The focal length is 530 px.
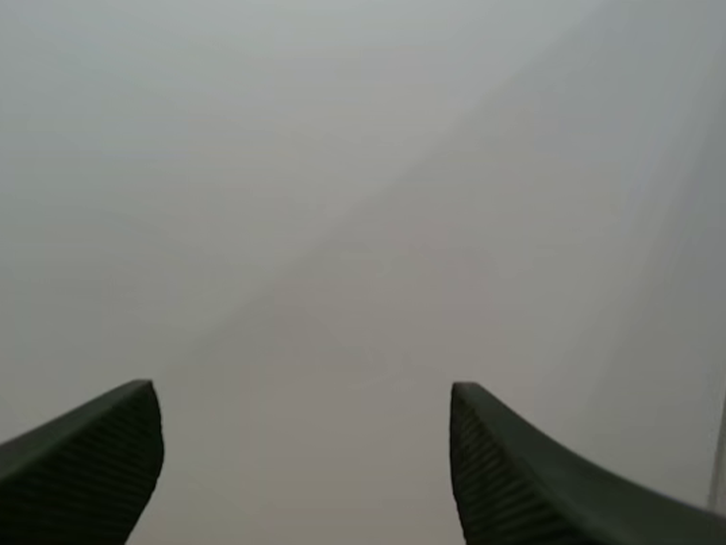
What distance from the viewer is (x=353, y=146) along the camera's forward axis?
1.136 feet

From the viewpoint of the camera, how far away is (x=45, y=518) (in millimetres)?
77

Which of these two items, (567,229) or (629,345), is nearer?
(567,229)

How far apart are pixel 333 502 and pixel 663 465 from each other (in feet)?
0.979

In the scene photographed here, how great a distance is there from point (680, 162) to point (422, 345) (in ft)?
0.792

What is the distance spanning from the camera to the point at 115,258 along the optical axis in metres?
0.341

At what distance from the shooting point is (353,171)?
0.351 metres

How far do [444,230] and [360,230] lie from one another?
0.061m

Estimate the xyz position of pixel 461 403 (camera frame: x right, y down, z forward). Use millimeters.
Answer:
(20, 27, 107)

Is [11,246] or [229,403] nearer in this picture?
[11,246]

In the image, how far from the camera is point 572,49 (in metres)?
0.353

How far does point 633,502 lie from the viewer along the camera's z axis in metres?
0.065

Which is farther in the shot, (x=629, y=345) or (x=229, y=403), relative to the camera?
(x=629, y=345)

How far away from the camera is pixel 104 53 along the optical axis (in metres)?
0.310

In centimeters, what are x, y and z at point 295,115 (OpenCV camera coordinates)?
(-4.3, -10.1, 33.5)

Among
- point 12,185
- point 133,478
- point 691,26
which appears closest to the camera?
point 133,478

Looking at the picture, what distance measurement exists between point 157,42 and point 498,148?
0.756 ft

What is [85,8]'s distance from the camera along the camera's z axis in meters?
0.302

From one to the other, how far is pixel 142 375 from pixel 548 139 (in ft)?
1.083

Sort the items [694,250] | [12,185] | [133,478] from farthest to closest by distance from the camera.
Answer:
[694,250], [12,185], [133,478]

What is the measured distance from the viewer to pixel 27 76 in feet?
1.009

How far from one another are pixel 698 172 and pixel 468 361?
0.230 metres

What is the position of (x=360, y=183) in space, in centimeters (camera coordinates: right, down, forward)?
(-0.2, -6.0, 35.4)
